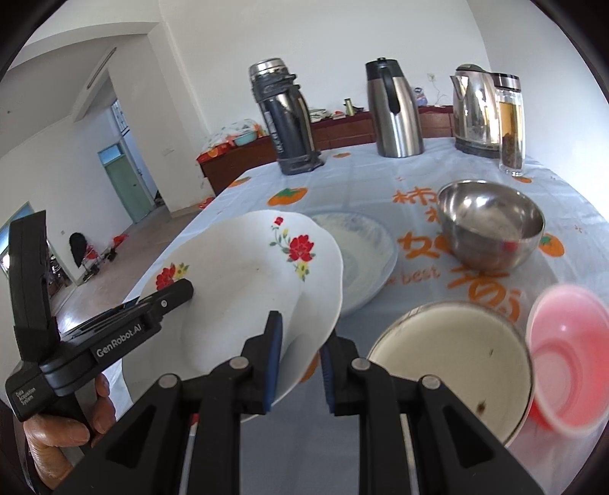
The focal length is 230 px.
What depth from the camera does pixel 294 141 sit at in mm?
542

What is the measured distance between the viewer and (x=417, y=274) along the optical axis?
0.701 feet

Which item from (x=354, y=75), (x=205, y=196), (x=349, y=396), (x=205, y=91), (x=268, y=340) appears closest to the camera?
(x=349, y=396)

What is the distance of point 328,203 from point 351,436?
351 millimetres

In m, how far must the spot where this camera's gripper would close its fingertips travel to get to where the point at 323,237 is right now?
0.056

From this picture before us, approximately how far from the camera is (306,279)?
14.3 centimetres

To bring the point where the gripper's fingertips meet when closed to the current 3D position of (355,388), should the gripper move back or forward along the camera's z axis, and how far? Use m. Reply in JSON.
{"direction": "back", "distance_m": 0.061}

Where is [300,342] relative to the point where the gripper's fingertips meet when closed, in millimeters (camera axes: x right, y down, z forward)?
(0, 4, -18)

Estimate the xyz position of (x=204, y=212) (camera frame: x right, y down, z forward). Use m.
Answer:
(-0.252, -0.130, 0.590)

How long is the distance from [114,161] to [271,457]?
6149mm

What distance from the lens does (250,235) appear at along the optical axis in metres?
0.190

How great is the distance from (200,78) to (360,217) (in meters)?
3.208

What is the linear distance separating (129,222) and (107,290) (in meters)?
2.791

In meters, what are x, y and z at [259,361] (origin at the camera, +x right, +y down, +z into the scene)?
(-0.014, 0.037, 0.080)

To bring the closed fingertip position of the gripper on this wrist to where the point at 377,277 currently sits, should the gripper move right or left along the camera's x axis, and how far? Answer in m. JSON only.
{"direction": "right", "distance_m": 0.074}

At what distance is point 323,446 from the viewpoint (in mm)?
122

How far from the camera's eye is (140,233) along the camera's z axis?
391.4 centimetres

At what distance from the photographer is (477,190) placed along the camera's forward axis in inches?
8.04

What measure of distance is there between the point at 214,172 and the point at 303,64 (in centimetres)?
163.0

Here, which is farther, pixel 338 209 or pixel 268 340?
pixel 338 209

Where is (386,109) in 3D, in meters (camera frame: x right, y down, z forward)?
(0.210, -0.356, 0.439)

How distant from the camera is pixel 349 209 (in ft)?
1.163

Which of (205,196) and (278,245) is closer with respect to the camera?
(278,245)

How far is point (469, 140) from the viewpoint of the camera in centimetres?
41.4

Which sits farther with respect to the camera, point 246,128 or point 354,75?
point 246,128

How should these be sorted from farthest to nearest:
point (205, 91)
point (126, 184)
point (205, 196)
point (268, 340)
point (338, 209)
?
point (126, 184) → point (205, 196) → point (205, 91) → point (338, 209) → point (268, 340)

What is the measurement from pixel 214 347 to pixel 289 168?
21.28 inches
